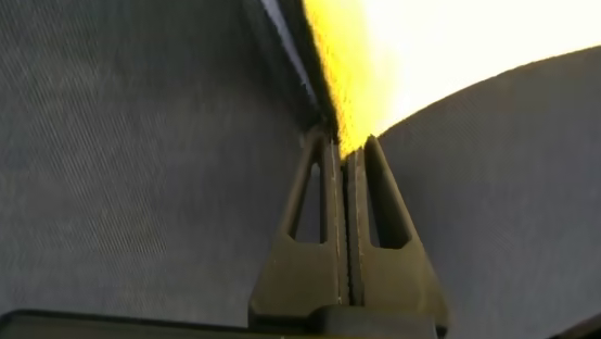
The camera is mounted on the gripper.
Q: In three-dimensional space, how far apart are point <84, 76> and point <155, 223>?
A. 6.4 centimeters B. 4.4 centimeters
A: A. 6.4 centimeters
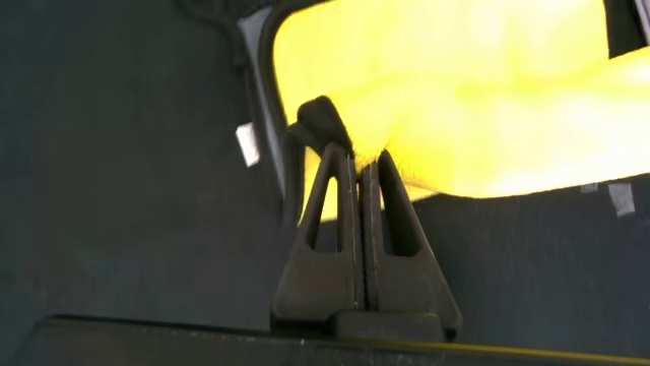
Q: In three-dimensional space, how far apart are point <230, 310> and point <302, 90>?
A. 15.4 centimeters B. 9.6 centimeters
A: A. 15.4 centimeters
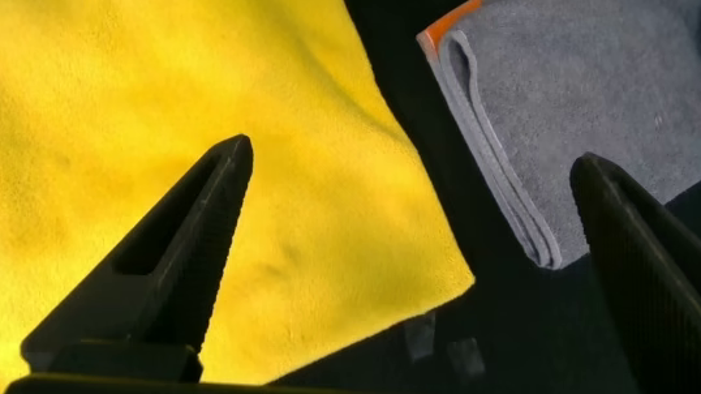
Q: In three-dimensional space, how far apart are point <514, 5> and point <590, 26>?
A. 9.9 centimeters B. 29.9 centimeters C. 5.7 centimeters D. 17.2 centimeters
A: C. 5.7 centimeters
